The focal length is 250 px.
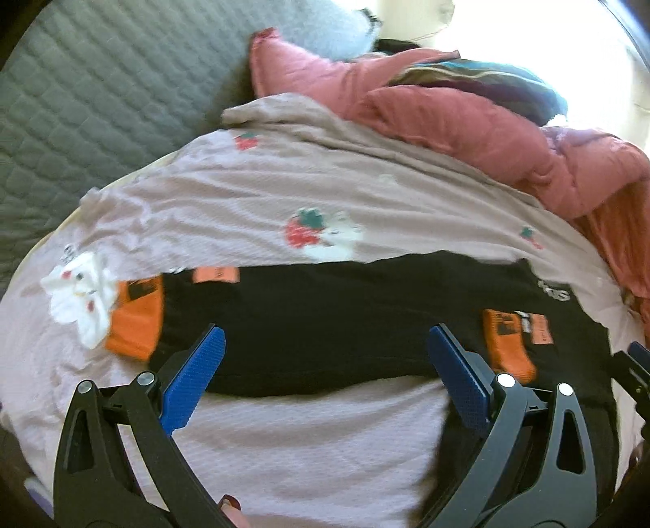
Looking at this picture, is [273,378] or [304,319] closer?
[273,378]

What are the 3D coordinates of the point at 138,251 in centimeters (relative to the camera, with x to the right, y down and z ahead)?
(-20.5, -0.8, 22.2)

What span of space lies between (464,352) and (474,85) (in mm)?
635

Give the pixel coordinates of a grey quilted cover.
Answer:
[94, 94]

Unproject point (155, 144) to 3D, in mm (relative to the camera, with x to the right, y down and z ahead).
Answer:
(-333, -227, 375)

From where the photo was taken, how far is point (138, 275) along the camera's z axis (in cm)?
20.0

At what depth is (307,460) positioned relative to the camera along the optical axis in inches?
4.86

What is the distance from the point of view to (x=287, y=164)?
376 mm

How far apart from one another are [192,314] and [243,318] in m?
0.04

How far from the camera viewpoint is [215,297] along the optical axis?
7.83 inches

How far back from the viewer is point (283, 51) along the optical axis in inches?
19.30

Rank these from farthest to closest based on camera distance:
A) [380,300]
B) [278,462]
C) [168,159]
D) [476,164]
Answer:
[476,164] → [168,159] → [380,300] → [278,462]

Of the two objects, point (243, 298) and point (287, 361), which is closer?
point (287, 361)

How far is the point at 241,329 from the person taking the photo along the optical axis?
18.5 cm

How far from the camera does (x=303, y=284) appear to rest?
0.23 meters

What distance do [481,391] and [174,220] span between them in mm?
326

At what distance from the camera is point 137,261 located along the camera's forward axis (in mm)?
212

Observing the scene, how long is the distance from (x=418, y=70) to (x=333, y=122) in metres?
0.26
